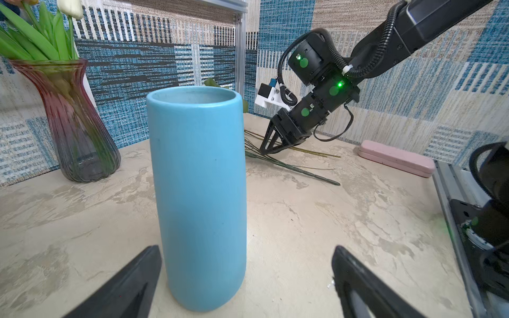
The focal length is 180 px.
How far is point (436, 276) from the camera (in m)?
0.248
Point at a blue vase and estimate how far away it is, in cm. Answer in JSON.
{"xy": [195, 115], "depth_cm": 11.3}
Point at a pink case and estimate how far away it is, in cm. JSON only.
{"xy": [412, 162], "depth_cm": 45.5}
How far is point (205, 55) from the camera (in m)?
0.685
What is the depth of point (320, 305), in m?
0.213
